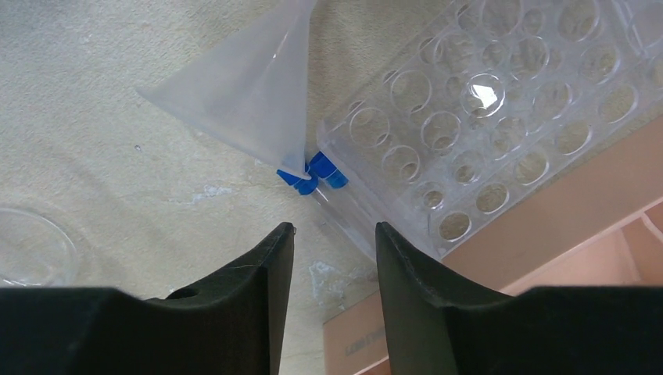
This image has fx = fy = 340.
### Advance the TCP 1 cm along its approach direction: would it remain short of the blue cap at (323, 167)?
yep

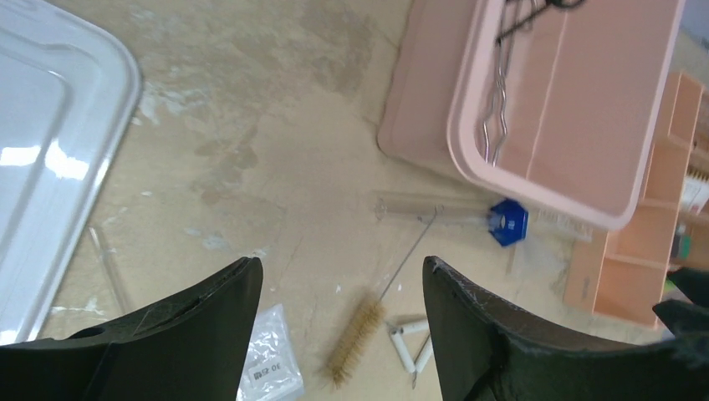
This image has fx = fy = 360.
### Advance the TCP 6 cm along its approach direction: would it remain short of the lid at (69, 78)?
yep

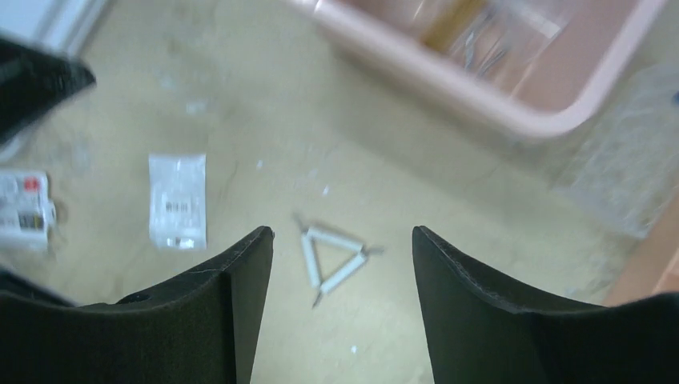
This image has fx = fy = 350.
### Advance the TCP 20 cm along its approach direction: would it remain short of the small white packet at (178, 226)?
nope

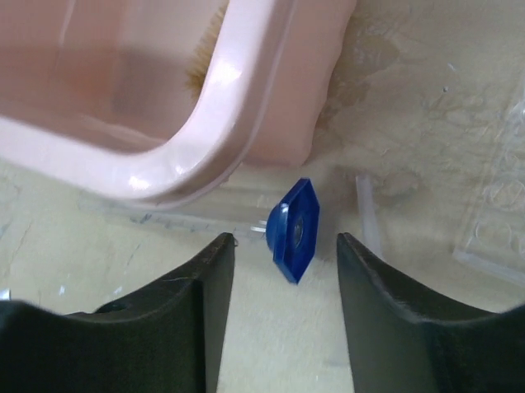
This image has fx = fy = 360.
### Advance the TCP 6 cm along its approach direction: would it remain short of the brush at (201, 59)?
yep

